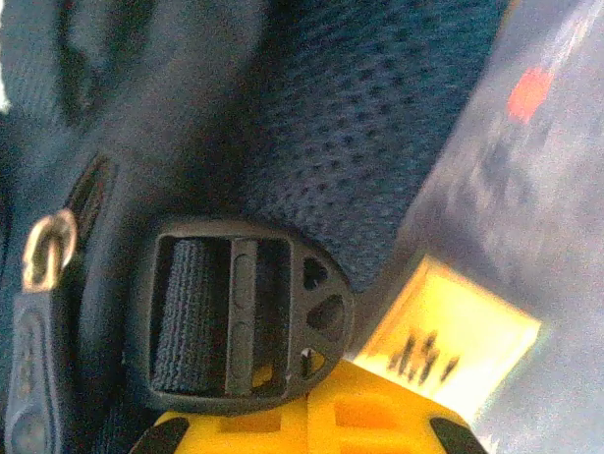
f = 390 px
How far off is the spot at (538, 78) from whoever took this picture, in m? 0.077
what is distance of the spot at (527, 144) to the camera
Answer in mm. 80
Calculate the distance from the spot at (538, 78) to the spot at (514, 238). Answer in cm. 3.3
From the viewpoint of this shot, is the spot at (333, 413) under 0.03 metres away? No.
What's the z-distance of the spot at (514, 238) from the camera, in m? 0.083
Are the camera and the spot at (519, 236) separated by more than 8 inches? No.
